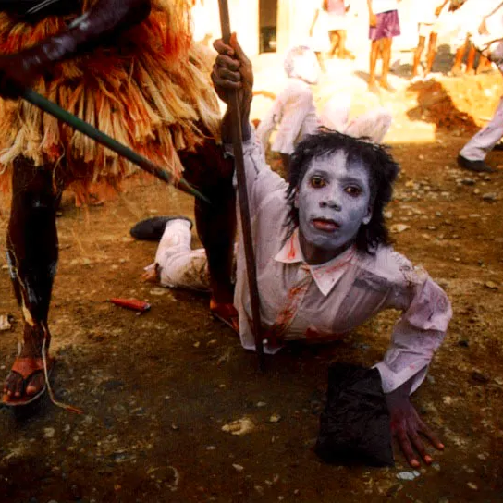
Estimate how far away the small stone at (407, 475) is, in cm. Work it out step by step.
Opposite edges: (395, 475), (420, 475)
Physical size: about 8.3 cm
Apparent size = 420 - 395 = 25 px
Focal length: about 520 px
Depth = focal length * physical size / apparent size = 520 * 8.3 / 25 = 172.6 cm
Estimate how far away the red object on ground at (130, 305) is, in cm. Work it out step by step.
Opposite edges: (111, 298), (149, 309)
Physical size: about 21.9 cm
Apparent size = sqrt((149 - 111)^2 + (309 - 298)^2) = 40 px
Depth = focal length * physical size / apparent size = 520 * 21.9 / 40 = 284.7 cm
